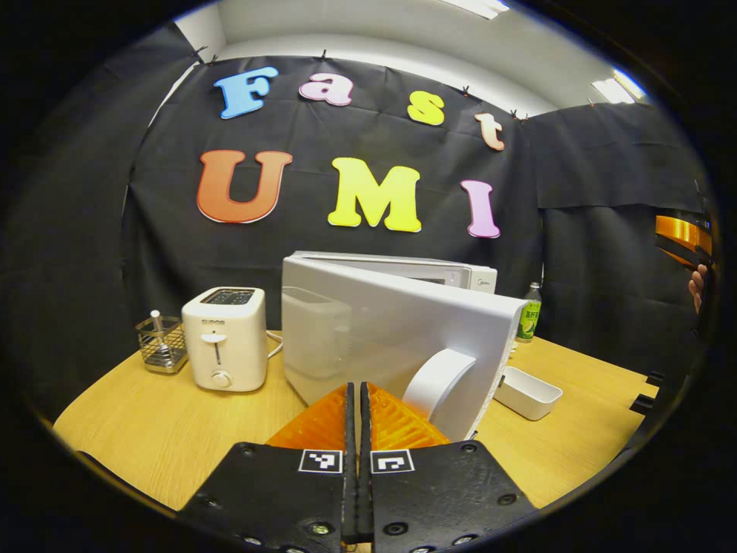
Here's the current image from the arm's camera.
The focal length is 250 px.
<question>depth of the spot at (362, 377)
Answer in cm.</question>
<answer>18.2 cm</answer>
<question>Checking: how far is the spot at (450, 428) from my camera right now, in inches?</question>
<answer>5.0 in</answer>
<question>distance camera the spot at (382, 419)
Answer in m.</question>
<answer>0.097 m</answer>
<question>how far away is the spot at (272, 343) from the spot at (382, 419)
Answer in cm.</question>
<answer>50.1 cm</answer>
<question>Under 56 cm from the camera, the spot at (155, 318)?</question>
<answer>yes</answer>
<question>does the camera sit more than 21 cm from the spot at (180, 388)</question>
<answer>yes</answer>
